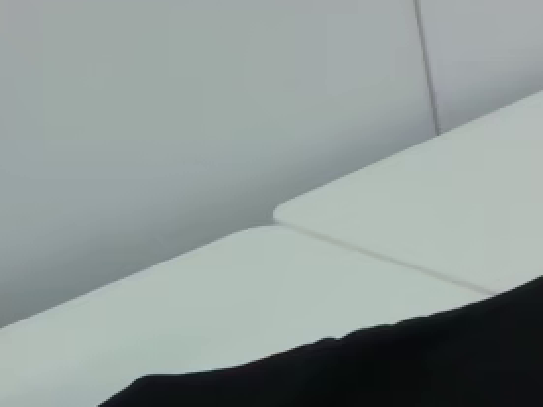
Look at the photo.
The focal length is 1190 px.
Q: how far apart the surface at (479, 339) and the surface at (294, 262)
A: 194 millimetres
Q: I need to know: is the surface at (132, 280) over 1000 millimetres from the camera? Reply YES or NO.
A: NO
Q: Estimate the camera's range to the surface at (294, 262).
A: 744 millimetres
